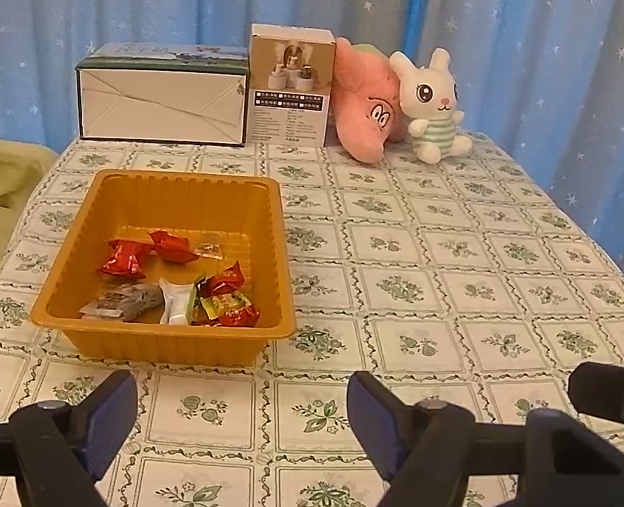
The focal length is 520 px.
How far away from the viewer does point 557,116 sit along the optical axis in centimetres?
107.4

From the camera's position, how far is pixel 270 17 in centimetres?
103.6

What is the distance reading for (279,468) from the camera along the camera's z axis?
37.2 cm

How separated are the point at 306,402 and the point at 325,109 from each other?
1.785 ft

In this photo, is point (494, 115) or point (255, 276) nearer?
point (255, 276)

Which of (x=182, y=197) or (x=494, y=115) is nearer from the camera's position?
(x=182, y=197)

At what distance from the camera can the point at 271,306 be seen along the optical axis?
0.452 meters

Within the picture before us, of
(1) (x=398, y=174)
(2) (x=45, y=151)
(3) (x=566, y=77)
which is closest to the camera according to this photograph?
(1) (x=398, y=174)

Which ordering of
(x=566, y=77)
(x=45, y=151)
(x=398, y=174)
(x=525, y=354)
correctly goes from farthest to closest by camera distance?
(x=45, y=151) > (x=566, y=77) > (x=398, y=174) > (x=525, y=354)

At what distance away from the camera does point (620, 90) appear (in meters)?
0.976

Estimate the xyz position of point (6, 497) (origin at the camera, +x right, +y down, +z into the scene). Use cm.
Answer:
(-20.6, 17.2, 28.9)

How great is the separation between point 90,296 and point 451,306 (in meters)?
0.380

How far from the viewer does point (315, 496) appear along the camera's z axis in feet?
1.166

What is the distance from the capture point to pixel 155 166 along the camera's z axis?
736mm

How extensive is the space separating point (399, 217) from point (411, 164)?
187 millimetres

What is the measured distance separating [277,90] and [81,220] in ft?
1.412

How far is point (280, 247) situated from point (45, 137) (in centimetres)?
108.1

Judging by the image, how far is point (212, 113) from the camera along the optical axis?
31.30 inches

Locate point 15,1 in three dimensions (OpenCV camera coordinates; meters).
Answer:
(-0.730, -0.650, 1.059)

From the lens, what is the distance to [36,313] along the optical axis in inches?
14.67

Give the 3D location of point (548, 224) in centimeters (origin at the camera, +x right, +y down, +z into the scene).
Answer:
(37.1, -4.5, 75.7)

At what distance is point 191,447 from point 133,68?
0.596 metres
